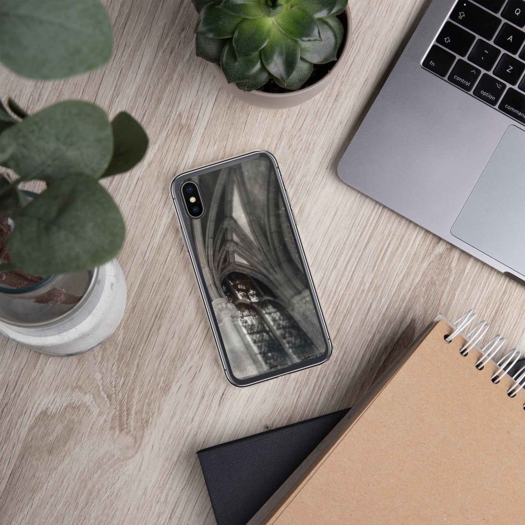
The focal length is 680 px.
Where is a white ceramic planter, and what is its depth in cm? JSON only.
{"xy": [293, 95], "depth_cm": 38.9}
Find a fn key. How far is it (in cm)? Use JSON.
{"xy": [438, 61], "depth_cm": 44.0}
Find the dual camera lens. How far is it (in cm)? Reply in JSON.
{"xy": [192, 199], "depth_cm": 45.3}
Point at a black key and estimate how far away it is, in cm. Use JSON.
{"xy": [455, 39], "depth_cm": 43.5}
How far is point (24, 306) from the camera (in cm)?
37.2
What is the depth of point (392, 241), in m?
0.458
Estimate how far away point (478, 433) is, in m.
0.435
